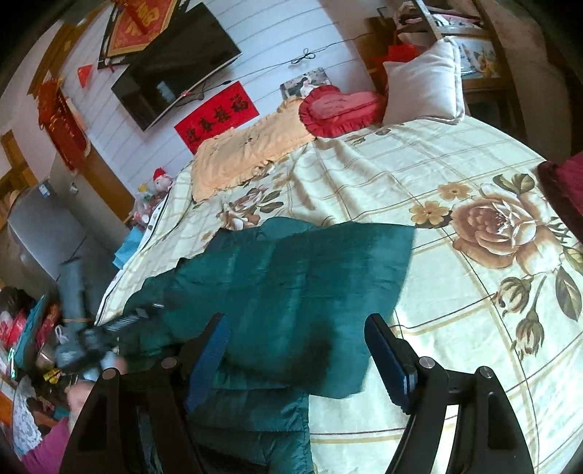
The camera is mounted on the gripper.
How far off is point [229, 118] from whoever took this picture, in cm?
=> 105.8
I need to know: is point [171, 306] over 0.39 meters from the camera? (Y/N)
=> N
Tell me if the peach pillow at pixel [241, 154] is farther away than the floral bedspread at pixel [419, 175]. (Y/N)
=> Y
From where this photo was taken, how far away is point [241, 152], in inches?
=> 36.5
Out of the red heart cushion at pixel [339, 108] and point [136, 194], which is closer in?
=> red heart cushion at pixel [339, 108]
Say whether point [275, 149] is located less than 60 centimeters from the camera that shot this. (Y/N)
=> N
